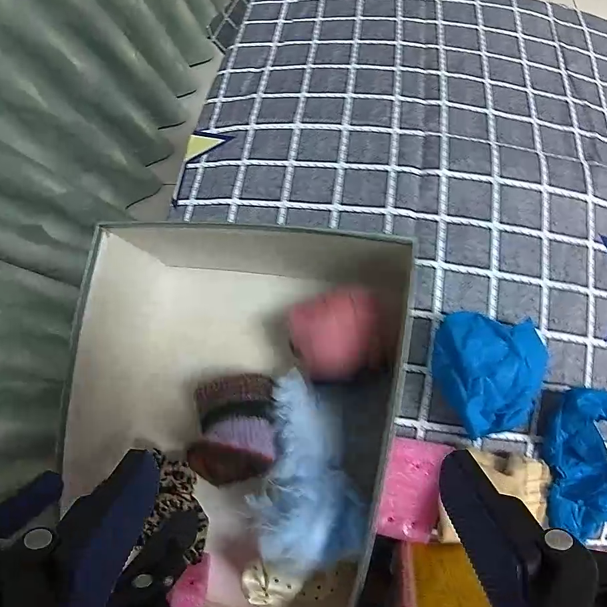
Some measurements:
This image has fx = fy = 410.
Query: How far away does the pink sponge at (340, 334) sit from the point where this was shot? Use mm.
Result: ~247mm
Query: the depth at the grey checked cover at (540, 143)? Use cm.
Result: ~27.7cm
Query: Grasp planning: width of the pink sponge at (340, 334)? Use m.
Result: ~0.062m
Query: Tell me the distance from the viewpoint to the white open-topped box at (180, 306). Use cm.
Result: ~32.7cm
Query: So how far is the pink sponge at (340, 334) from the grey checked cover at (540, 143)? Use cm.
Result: ~24.6cm
